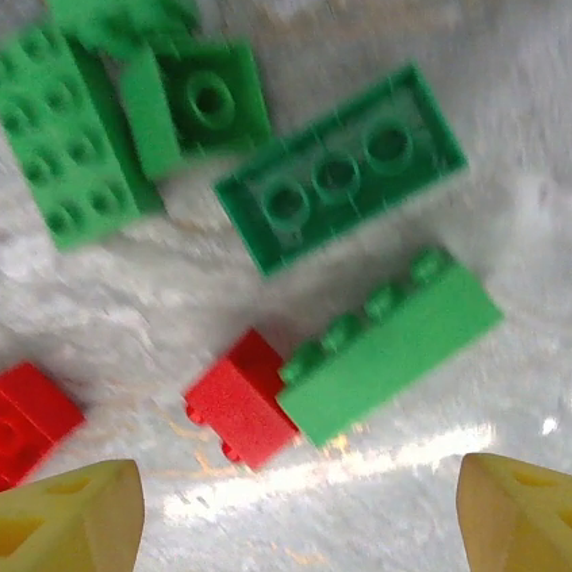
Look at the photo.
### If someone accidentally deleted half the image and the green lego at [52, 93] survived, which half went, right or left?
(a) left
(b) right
(b)

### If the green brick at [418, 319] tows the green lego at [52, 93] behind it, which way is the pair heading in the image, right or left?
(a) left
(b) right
(b)

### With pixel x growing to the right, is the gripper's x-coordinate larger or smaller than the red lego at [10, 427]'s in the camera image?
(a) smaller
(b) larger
(b)

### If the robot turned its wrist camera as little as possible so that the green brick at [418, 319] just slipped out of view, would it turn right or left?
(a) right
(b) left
(b)

